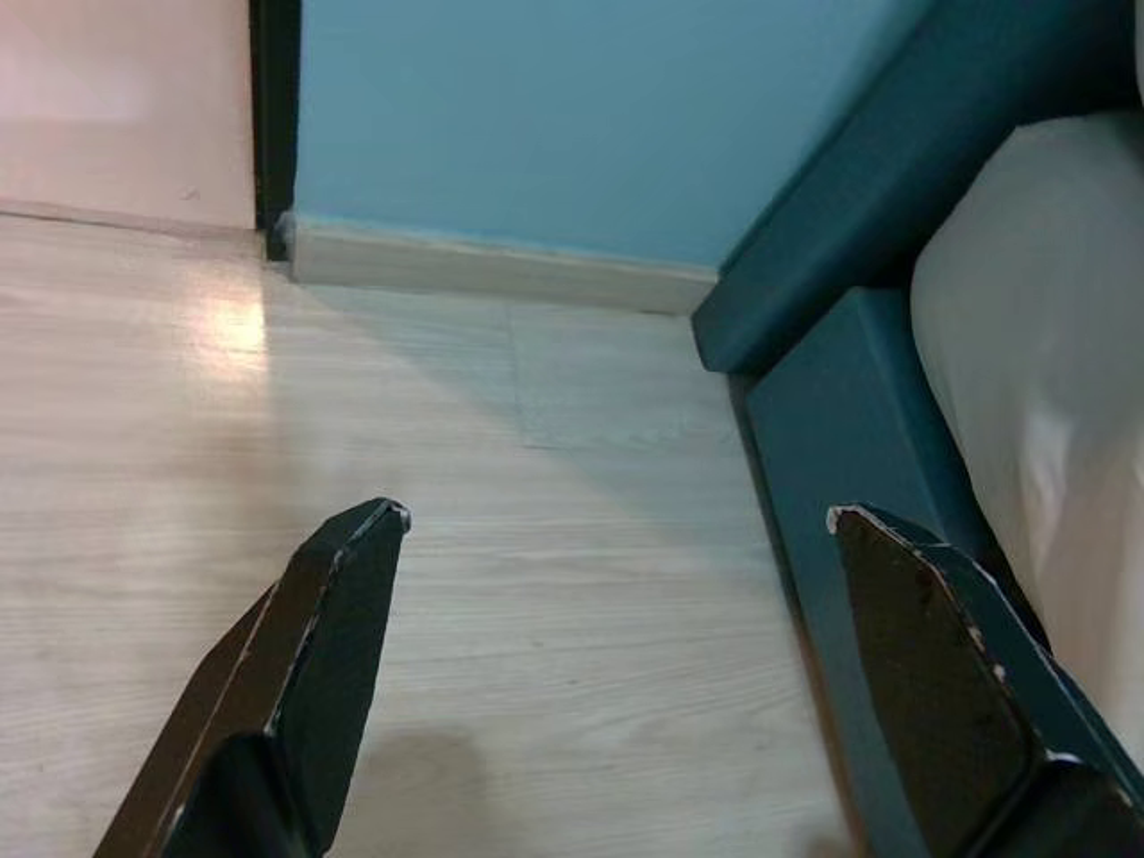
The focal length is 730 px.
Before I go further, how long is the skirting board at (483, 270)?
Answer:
roughly 18.0 inches
